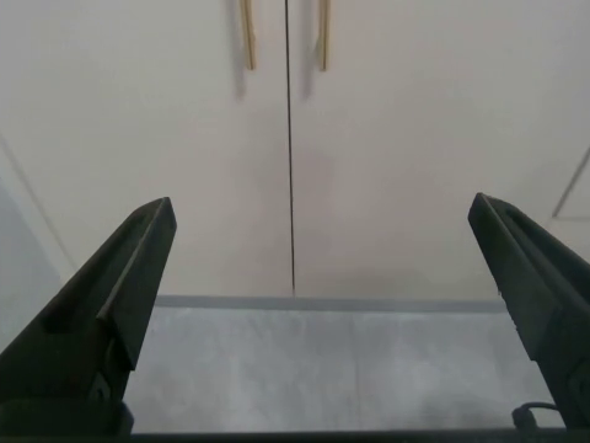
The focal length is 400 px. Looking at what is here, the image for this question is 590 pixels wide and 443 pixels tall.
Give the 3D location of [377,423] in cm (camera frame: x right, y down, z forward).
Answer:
(14.6, 35.5, 69.3)

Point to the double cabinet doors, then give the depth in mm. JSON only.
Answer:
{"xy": [290, 135], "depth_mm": 524}

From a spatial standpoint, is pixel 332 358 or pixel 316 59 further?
pixel 332 358

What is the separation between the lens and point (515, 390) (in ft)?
2.40

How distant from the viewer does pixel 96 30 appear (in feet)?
1.44

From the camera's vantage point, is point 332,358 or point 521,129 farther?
point 332,358

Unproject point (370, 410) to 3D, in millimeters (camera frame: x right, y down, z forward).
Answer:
(135, 338, 708)

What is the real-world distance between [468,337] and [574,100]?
51.0cm

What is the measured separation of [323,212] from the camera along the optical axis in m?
0.61

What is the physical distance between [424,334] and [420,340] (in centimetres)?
1.7

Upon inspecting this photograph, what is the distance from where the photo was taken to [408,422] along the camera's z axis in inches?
27.32

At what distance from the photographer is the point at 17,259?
2.077 feet

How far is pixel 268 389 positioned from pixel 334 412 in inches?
5.03

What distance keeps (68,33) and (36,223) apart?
33.6 cm

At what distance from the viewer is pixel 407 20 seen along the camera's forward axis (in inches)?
16.66

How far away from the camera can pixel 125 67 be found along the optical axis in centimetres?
46.5

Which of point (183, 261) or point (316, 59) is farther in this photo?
point (183, 261)

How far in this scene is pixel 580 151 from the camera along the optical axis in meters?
0.53
